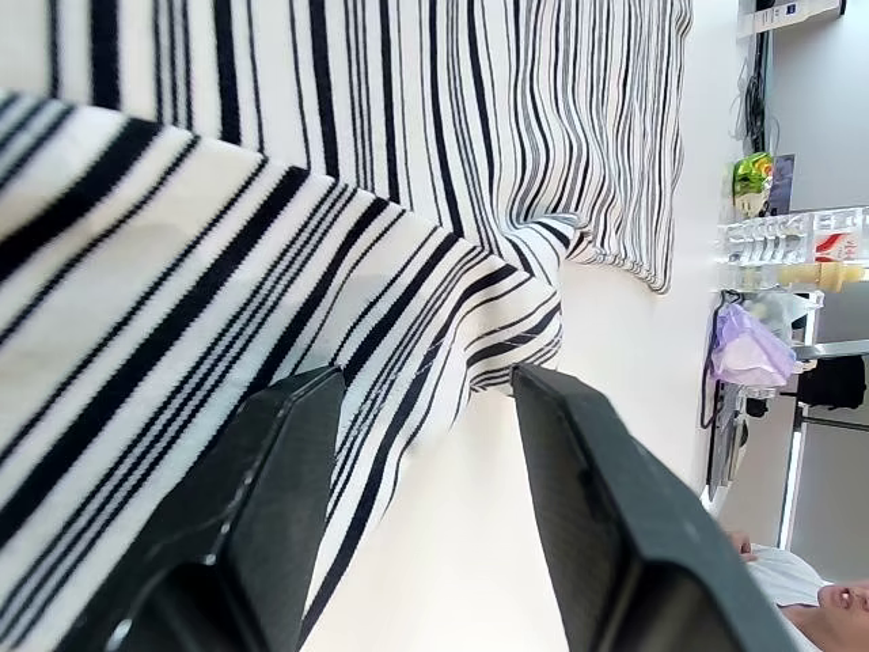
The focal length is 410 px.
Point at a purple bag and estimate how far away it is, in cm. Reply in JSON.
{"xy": [750, 356], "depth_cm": 56.9}
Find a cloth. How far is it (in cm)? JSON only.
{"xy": [254, 193], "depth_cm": 7.8}
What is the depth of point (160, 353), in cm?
7.1
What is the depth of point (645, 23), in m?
0.226
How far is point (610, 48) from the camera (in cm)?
19.1
